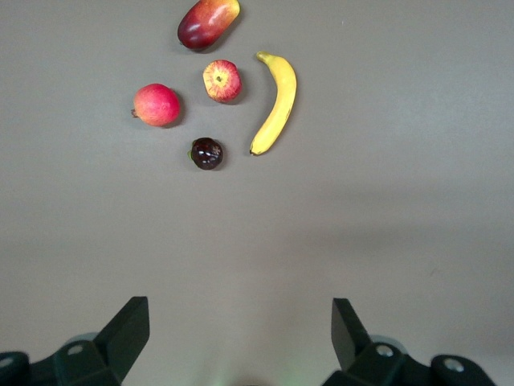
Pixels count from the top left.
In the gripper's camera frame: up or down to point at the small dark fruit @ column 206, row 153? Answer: Up
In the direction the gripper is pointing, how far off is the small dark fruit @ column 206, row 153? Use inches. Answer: Approximately 16.4 in
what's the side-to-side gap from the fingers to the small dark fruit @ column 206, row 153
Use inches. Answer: 3.5 in left
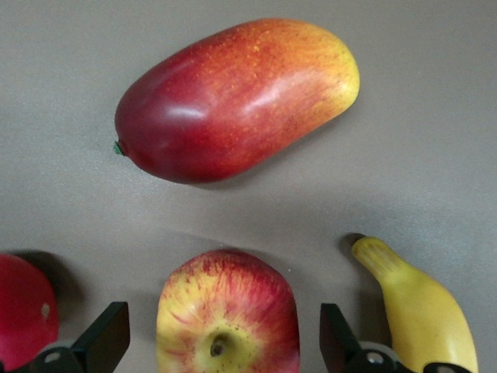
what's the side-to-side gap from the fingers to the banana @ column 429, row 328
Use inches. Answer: 4.2 in right
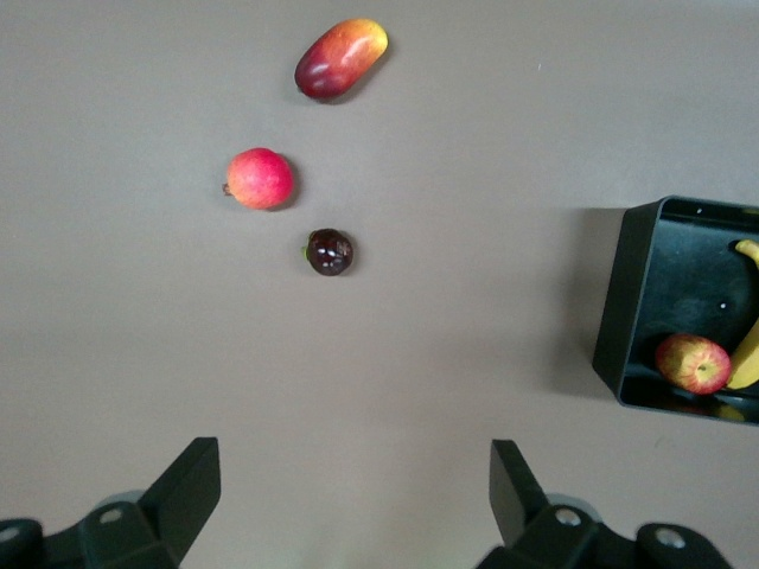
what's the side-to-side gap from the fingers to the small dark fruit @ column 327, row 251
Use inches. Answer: 2.3 in left
